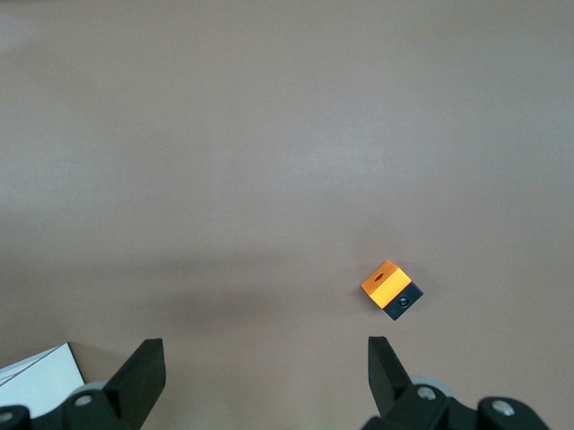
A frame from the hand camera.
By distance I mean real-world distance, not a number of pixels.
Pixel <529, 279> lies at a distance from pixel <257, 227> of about fifty-four centimetres.
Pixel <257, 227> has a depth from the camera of sixty-six centimetres.
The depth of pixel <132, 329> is sixty-eight centimetres.
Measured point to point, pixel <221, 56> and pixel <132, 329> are fifty-five centimetres apart.
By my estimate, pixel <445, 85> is sixty-four centimetres from the camera.
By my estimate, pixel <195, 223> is sixty-six centimetres from the camera.
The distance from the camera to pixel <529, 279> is sixty-seven centimetres.
